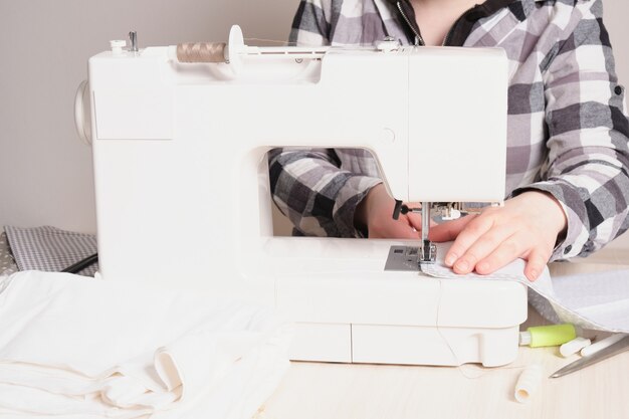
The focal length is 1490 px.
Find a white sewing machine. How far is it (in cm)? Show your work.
Location: (225, 190)
Edges: (80, 121), (523, 289)
Size in pixels = sqrt((523 - 80)^2 + (289 - 121)^2) = 474 px
Real size ≈ 41.3 cm
Depth = focal length * real size / size in pixels = 1490 * 41.3 / 474 = 129.8 cm
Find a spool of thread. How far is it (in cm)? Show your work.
Location: (548, 335)
Edges: (519, 339), (576, 332)
Size in pixels = sqrt((576 - 519)^2 + (339 - 332)^2) = 57 px
Real size ≈ 5.0 cm
Depth = focal length * real size / size in pixels = 1490 * 5.0 / 57 = 130.7 cm
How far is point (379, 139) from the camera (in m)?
1.271
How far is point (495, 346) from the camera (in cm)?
127.5
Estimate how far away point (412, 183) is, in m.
1.276
